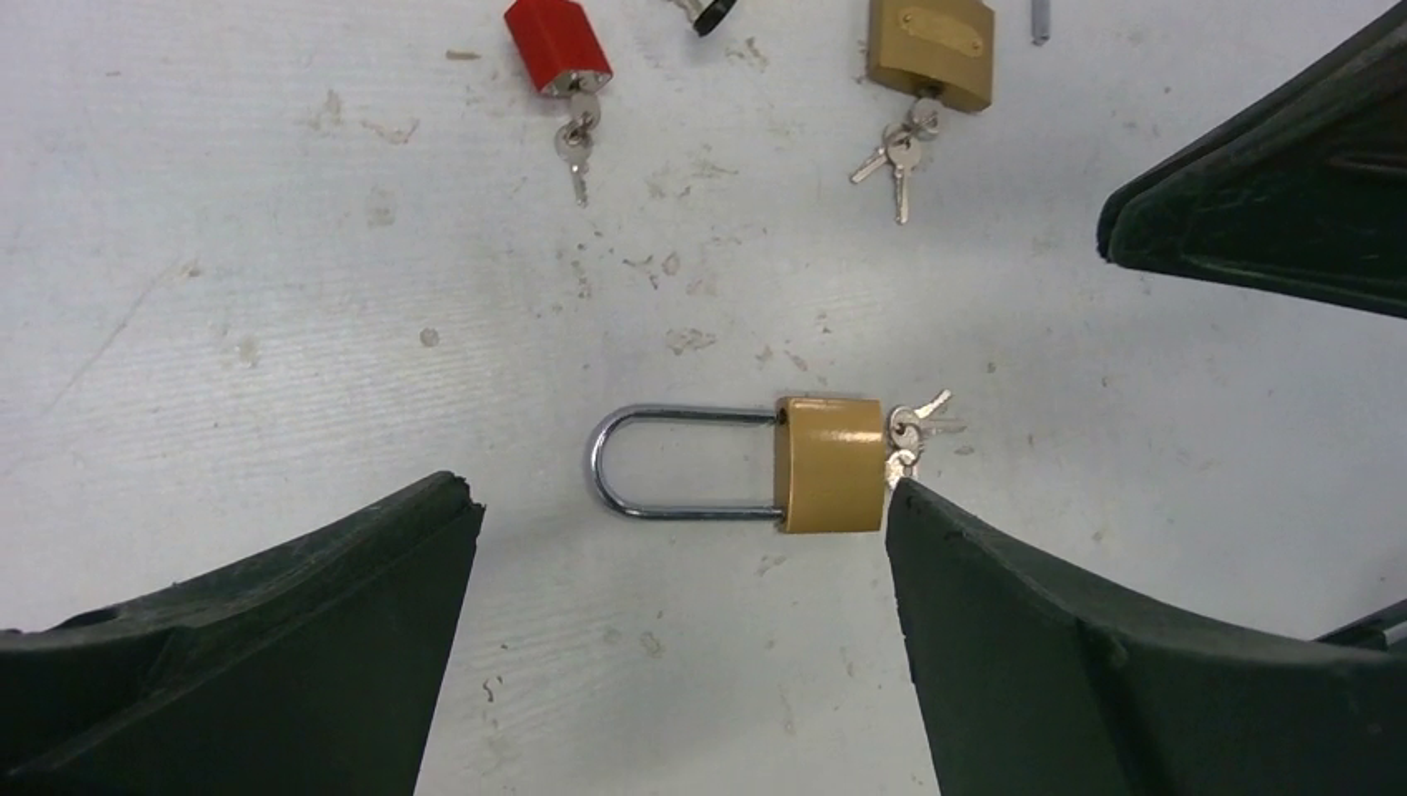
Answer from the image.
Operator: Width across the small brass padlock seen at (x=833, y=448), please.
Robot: 45mm.
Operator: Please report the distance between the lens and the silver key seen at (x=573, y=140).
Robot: 286mm.
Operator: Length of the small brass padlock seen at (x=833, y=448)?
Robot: 124mm.
